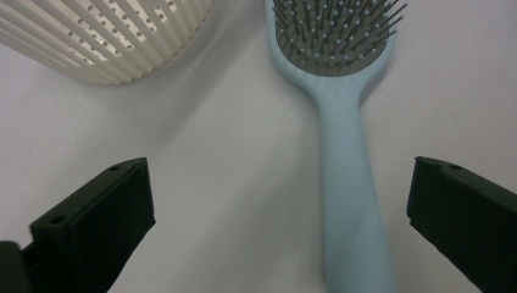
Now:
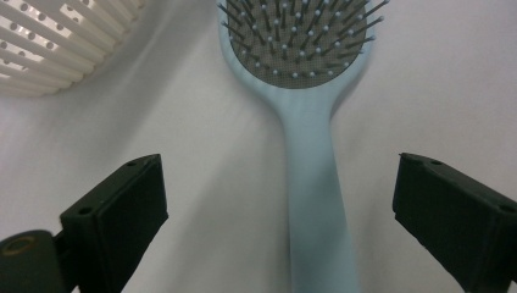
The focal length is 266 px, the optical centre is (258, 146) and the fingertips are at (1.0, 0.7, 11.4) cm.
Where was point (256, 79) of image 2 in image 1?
[297, 69]
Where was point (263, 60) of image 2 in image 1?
[304, 50]
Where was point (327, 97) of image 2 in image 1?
[357, 85]
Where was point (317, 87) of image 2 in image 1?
[348, 76]
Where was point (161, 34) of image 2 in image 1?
[217, 42]
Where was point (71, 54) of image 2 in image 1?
[146, 50]
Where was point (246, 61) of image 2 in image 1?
[290, 52]
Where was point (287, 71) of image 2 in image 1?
[323, 60]
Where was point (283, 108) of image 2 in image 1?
[319, 95]
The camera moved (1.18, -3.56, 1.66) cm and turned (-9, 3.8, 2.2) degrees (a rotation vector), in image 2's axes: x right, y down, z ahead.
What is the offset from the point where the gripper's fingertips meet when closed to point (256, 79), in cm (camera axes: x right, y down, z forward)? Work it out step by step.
Match in image 1: (297, 69)
Lens distortion: small
With the camera's turn undone = (297, 69) rotated by (9, -3.8, -2.2) degrees = (277, 21)
Shift in y = 21 - 79 = -58 px
Pixels from centre = 21 - 146 = -125 px
Depth = (focal length × move down - pixels from centre × move ahead) / shift = (266 × (-3.56) - (-125) × 1.66) / (-58) = (-946.96 - (-207.5)) / (-58) = -739.46 / (-58) = 12.7 cm
Right of the camera = (x - centre x) × depth / focal length = (256 - 258) × 12.7 / 266 = -0.1 cm
Down from the camera = (y - centre y) × depth / focal length = (79 - 146) × 12.7 / 266 = -3.2 cm
From the fingertips = (right, down, depth) - fingertips = (-0.1, -3.2, 12.7) - (1.0, 0.7, 11.4) = (-1.1, -3.9, 1.3) cm
Between the fingers? no
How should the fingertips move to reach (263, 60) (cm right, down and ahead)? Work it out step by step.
Match in image 1: (304, 50)
Lens distortion: small
With the camera's turn undone = (304, 50) rotated by (9, -3.8, -2.2) degrees = (284, -1)
Shift in y = -1 - 60 = -61 px
Pixels from centre = -1 - 146 = -147 px
Depth = (focal length × move down - pixels from centre × move ahead) / shift = (266 × (-3.56) - (-147) × 1.66) / (-61) = (-946.96 - (-244.02)) / (-61) = -702.94 / (-61) = 11.5 cm
Right of the camera = (x - centre x) × depth / focal length = (263 - 258) × 11.5 / 266 = 0.2 cm
Down from the camera = (y - centre y) × depth / focal length = (60 - 146) × 11.5 / 266 = -3.7 cm
From the fingertips = (right, down, depth) - fingertips = (0.2, -3.7, 11.5) - (1.0, 0.7, 11.4) = (-0.8, -4.4, 0.1) cm
Between the fingers? no
